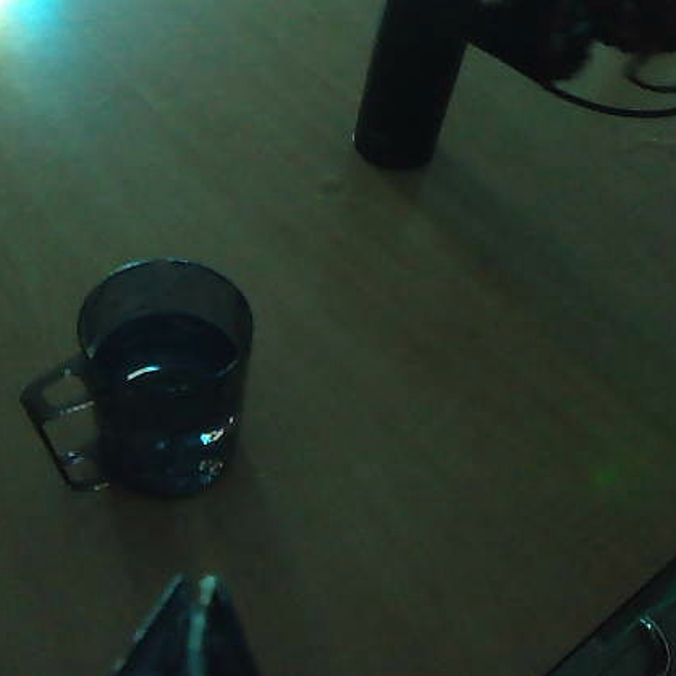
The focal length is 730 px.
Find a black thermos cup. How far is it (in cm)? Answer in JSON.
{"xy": [414, 50], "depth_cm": 48.8}
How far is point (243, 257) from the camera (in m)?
0.481
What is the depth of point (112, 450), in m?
0.341
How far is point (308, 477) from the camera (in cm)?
38.3
